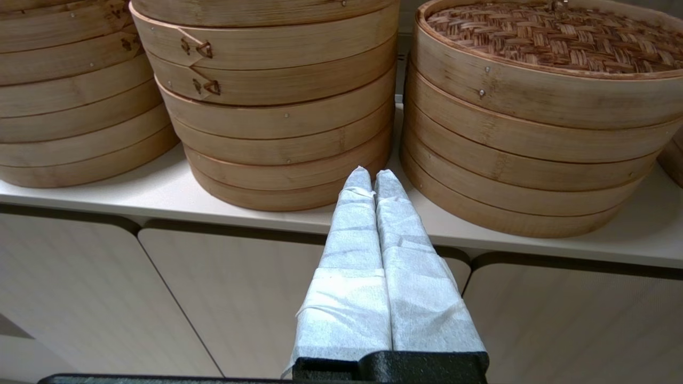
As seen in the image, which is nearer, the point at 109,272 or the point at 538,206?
the point at 538,206

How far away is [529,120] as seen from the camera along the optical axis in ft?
0.940

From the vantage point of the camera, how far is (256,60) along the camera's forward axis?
283mm

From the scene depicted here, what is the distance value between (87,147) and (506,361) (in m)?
0.667

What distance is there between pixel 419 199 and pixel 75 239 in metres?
0.477

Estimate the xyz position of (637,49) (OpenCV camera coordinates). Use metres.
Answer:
(0.255, -0.126, 0.296)

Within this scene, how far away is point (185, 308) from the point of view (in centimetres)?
58.4

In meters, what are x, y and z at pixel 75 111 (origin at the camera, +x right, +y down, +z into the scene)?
(-0.303, -0.097, 0.392)

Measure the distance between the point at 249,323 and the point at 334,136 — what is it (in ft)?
1.276

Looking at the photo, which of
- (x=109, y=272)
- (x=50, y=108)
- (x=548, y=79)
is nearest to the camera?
(x=548, y=79)

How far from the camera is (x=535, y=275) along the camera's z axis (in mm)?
390

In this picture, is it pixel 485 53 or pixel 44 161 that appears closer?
pixel 485 53

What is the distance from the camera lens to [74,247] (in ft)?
1.649

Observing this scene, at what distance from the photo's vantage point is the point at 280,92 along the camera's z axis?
303mm

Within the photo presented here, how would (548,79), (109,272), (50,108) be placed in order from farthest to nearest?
(109,272) → (50,108) → (548,79)

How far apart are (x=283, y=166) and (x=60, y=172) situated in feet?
0.987

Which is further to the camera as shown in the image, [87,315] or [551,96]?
[87,315]

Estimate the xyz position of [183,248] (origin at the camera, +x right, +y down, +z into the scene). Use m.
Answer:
(-0.209, 0.070, 0.459)

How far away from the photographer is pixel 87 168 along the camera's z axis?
0.438 metres

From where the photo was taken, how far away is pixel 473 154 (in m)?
0.333

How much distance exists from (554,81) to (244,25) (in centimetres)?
24.0

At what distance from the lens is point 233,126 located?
0.331 metres

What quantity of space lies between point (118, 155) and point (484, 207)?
45.3cm
